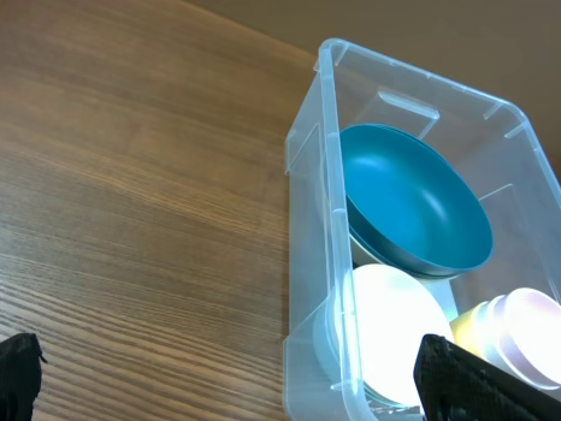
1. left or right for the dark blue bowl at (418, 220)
Right.
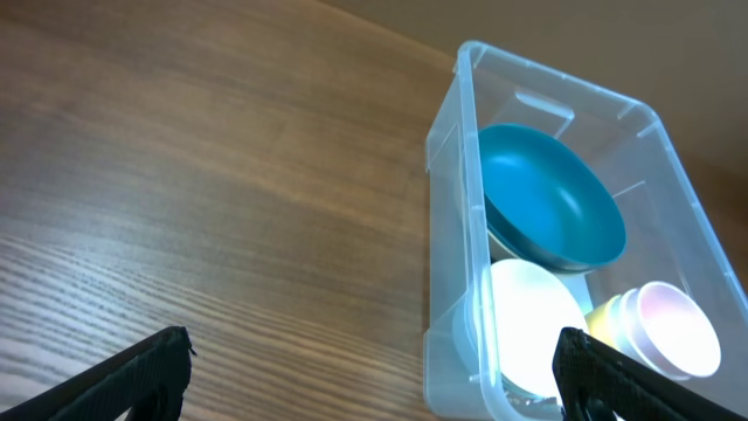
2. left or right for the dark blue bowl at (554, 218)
Right.
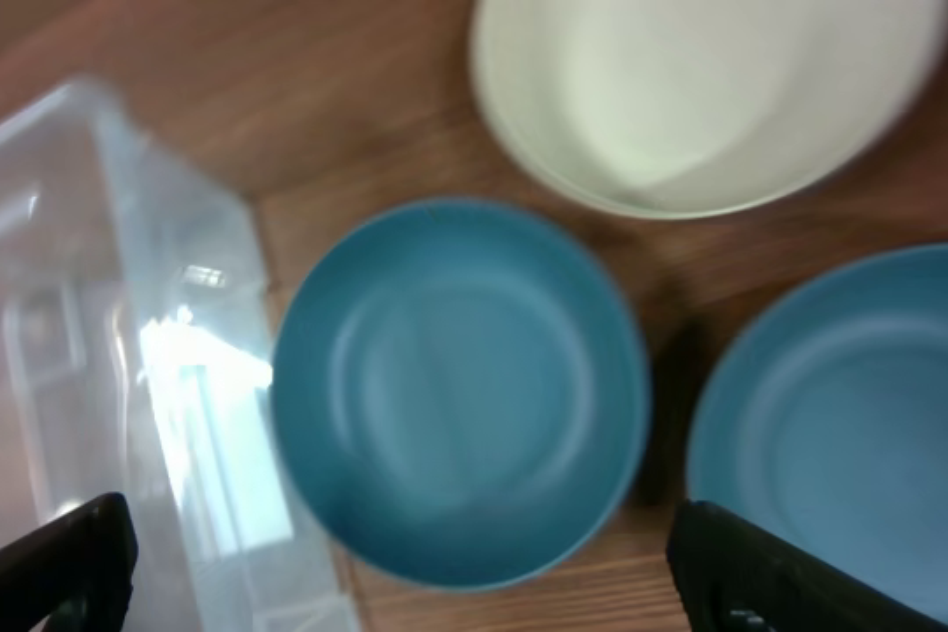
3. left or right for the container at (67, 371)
Left.
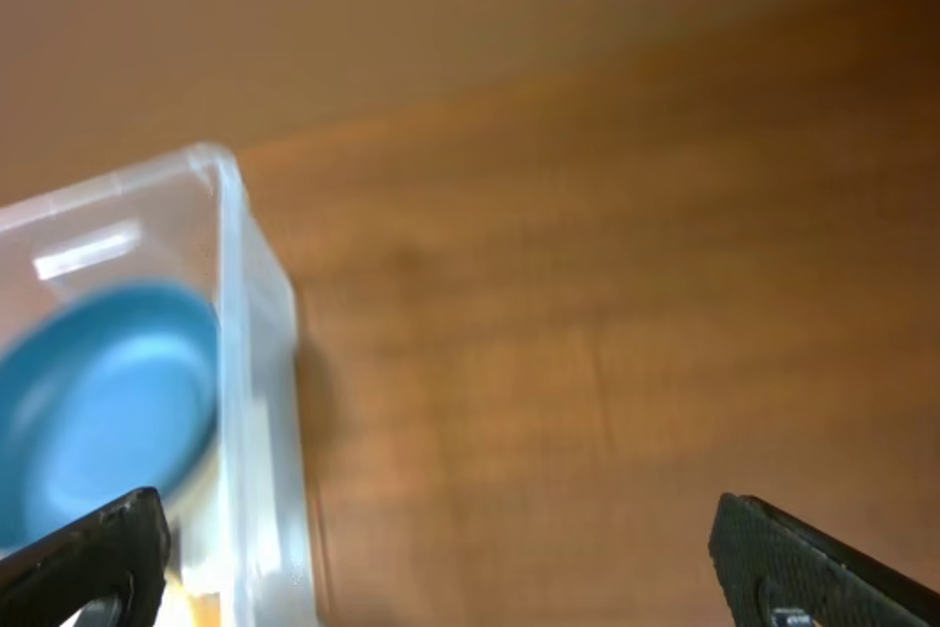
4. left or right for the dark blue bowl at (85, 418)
Left.
